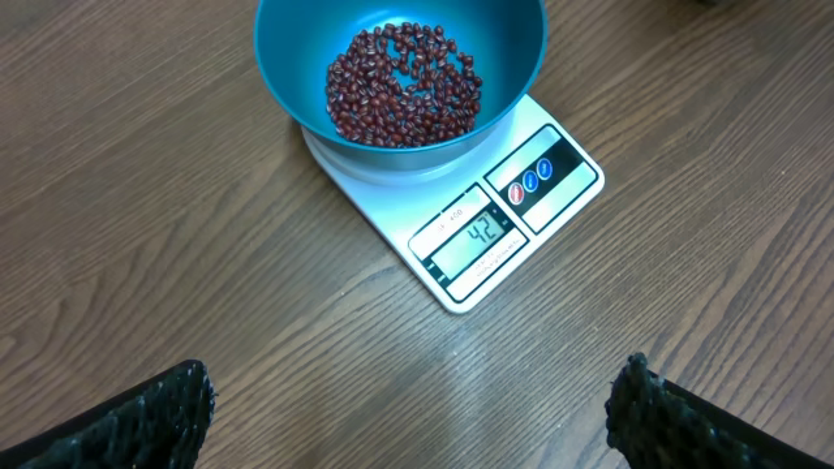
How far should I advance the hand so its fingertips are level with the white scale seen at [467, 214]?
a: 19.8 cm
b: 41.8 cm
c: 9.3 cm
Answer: a
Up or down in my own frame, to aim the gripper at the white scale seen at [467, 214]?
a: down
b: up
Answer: a
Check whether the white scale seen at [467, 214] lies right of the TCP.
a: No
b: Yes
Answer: b
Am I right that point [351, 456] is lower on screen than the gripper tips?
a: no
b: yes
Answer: b
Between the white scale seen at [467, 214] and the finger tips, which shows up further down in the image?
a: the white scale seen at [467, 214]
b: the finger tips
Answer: b
